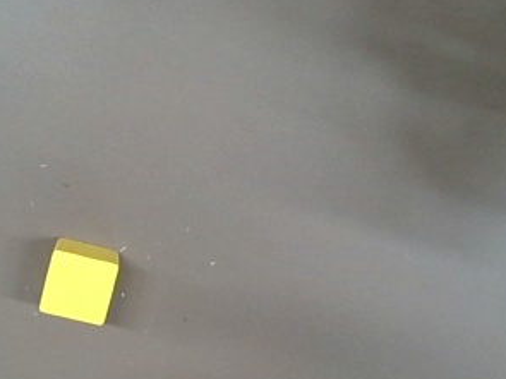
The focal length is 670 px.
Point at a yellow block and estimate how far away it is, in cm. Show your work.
Pixel: (83, 271)
Edges: (48, 273), (113, 290)
Apparent span = sqrt((113 - 48)^2 + (290 - 273)^2) = 67 px
Actual span ≈ 4.9 cm
Depth = focal length * actual span / apparent span = 670 * 4.9 / 67 = 49.0 cm
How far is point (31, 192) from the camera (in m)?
0.52
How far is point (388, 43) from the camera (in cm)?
51.1
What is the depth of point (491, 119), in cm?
52.8
